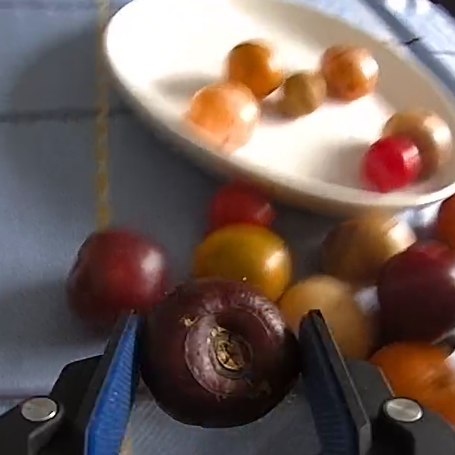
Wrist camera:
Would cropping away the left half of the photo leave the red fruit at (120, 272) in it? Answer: No.
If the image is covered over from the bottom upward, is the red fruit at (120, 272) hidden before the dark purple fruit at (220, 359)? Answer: No.
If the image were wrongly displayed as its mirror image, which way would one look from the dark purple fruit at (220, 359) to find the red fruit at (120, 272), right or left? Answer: Right.
